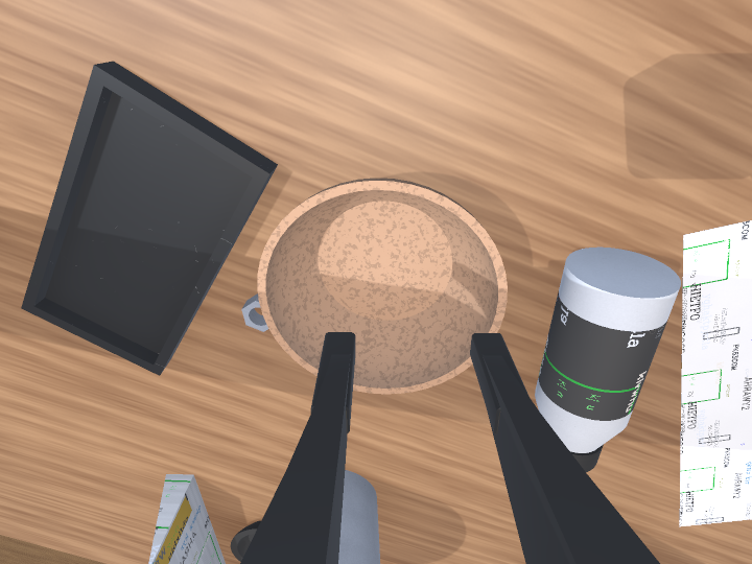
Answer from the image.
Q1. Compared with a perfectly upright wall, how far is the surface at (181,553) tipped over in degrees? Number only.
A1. 0

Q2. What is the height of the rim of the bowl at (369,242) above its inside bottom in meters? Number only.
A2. 0.031

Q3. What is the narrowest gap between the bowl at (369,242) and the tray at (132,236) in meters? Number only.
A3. 0.019

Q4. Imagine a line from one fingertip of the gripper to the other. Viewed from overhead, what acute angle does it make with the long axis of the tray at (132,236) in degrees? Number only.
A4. 57

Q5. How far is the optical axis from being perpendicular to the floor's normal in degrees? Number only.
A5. 60

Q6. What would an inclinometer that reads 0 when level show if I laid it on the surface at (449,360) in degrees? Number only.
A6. 76

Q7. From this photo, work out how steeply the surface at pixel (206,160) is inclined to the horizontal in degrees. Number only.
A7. 0

